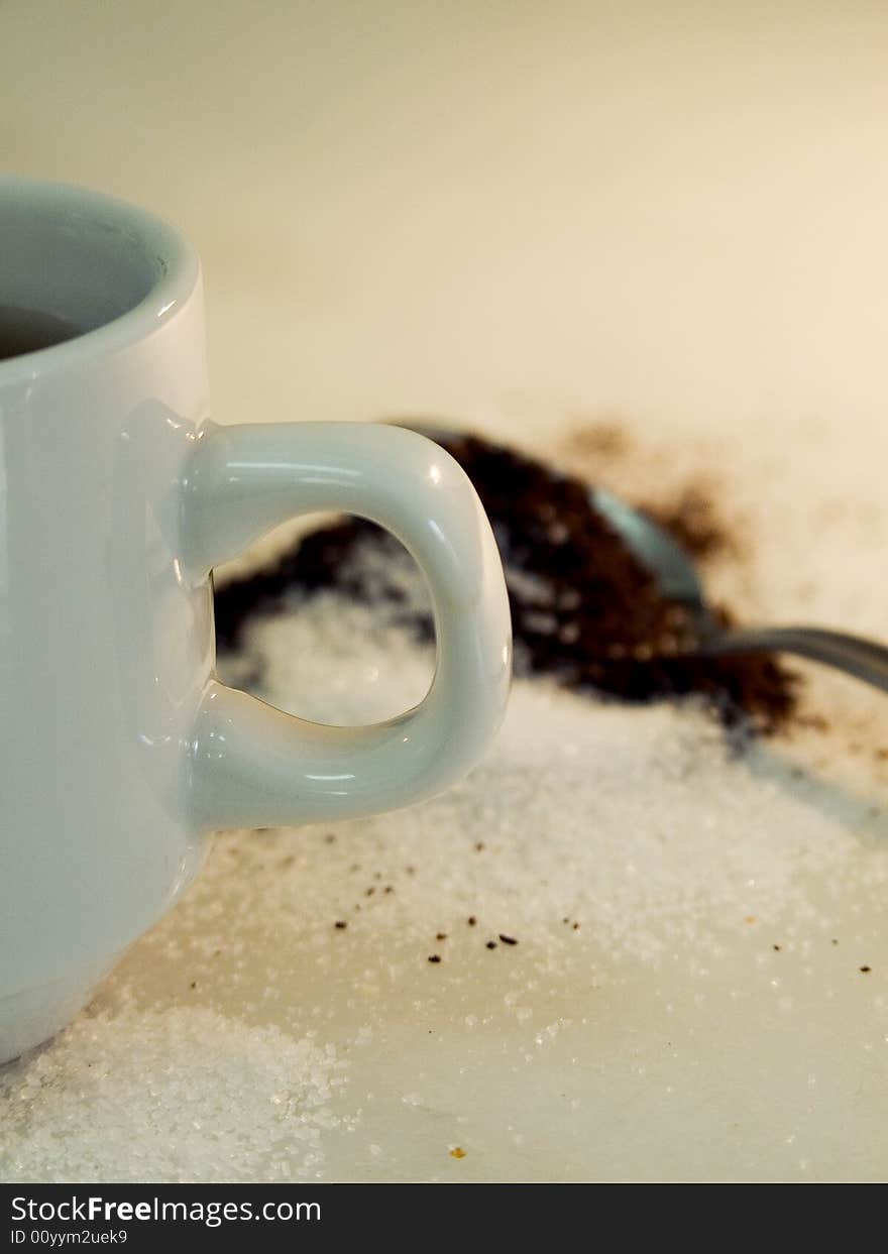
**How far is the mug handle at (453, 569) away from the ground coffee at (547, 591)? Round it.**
12 cm

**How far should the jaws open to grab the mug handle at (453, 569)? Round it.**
3 cm

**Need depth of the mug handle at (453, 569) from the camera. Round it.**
24 cm

